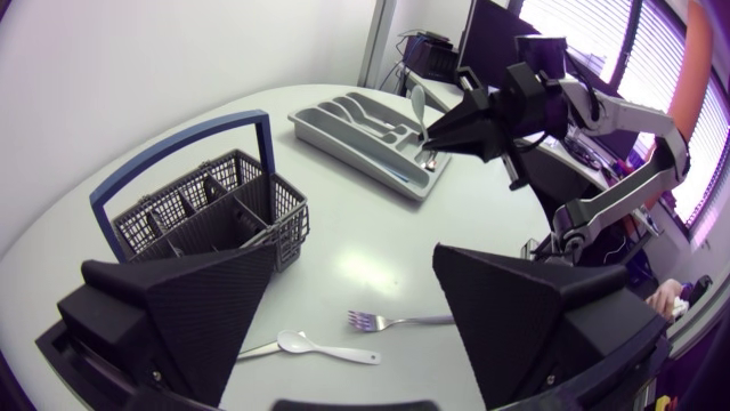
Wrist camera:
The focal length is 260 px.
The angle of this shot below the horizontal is 44°.
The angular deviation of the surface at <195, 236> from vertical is 3°.
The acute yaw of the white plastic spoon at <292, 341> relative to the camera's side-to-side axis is 8°.
